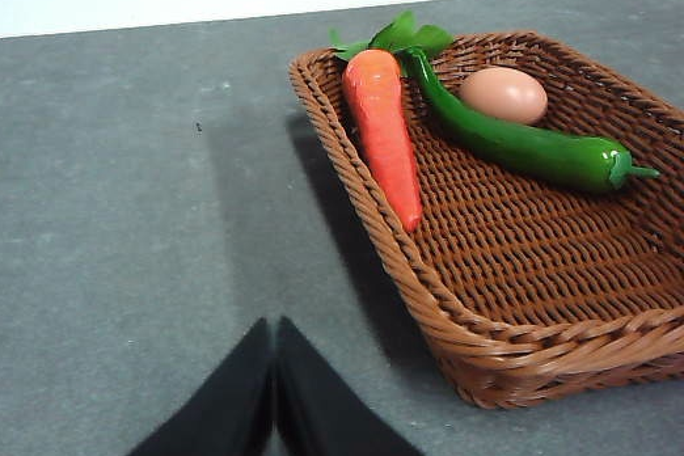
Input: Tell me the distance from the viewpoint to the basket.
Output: 31.5 centimetres
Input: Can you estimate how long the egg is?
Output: 5.7 centimetres
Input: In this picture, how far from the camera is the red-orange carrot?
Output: 36.2 centimetres
